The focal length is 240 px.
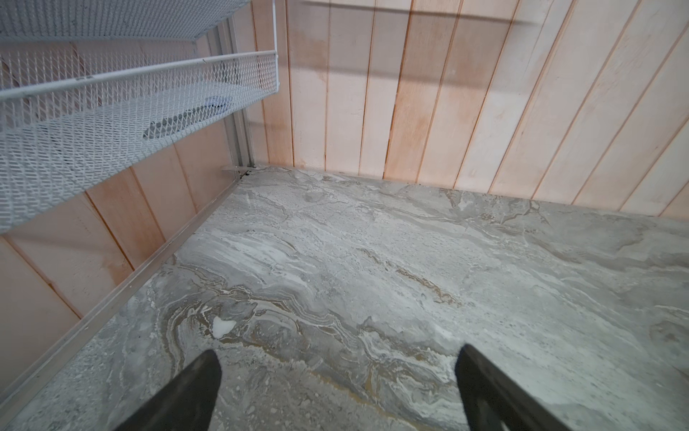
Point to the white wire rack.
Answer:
[111,111]

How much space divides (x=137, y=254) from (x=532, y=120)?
0.61 meters

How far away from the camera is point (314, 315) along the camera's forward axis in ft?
0.75

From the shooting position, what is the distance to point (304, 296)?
0.24 metres

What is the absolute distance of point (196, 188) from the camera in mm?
406

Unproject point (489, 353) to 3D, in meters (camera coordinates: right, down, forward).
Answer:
(0.132, 0.106, 0.210)

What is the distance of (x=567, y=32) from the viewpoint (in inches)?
13.08

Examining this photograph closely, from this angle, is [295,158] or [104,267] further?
[295,158]

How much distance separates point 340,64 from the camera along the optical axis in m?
0.40

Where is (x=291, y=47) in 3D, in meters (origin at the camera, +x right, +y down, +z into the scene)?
(-0.076, -0.269, 0.398)

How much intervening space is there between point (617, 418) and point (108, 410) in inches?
14.43

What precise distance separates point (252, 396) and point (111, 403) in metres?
0.10

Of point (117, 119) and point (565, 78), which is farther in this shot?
point (565, 78)

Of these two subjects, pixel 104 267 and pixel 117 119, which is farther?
pixel 104 267

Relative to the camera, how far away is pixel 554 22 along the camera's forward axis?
12.98 inches

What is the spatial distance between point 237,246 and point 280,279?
0.07 m

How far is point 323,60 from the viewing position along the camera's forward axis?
0.40m

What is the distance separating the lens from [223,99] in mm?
265
